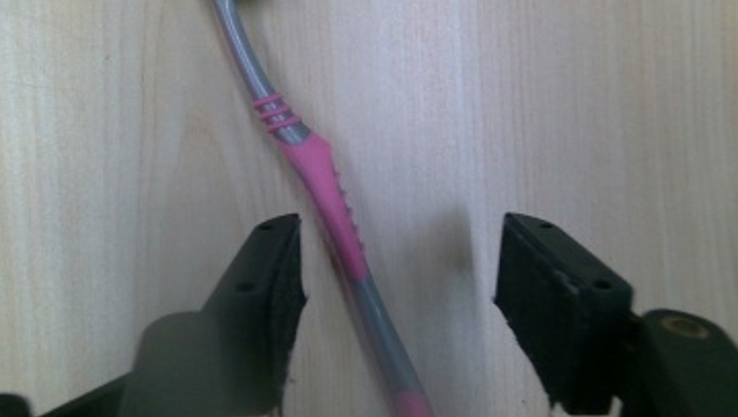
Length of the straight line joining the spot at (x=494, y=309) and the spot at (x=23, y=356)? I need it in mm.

129 millimeters

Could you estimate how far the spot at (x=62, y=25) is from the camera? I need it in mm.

115 millimeters

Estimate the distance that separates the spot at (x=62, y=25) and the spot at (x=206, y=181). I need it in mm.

54 millimeters

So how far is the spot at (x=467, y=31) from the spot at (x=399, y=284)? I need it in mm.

73 millimeters

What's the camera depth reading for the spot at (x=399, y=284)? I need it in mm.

125 millimeters

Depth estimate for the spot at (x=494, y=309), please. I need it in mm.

128 millimeters

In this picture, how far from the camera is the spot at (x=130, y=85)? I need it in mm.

117 millimeters

